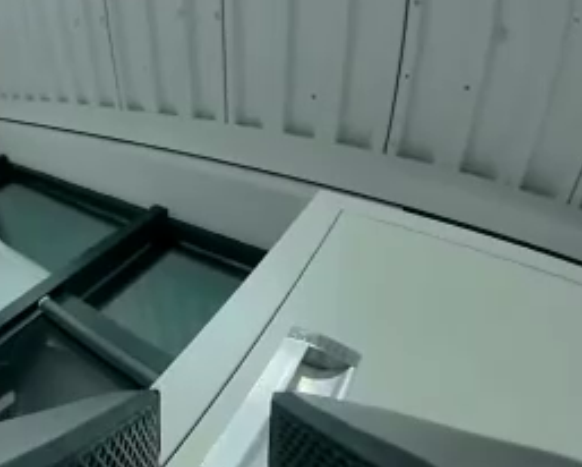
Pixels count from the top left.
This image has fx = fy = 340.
depth of the spot at pixel column 229, row 125
Use feet.

5.1

Estimate how far from the lens the spot at pixel column 259, row 429 is. Use feet.

0.5

How far back from the lens is the handle at column 247, row 447? Use feet.

0.5

Is the spot at pixel column 10, row 98 nearer to the point the photo was taken from than the spot at pixel column 73, row 189?

nope

What's the depth of the spot at pixel column 392, row 336 in this frame? Use feet.

0.7

How much distance separates the camera from the spot at pixel column 64, row 128? Use feet.

5.6

How far off is the spot at pixel column 32, row 180 from whoever took this picture? Use feet.

6.4

distance from the handle at column 247, row 447 to the spot at pixel column 73, row 189? Use feet.

6.9

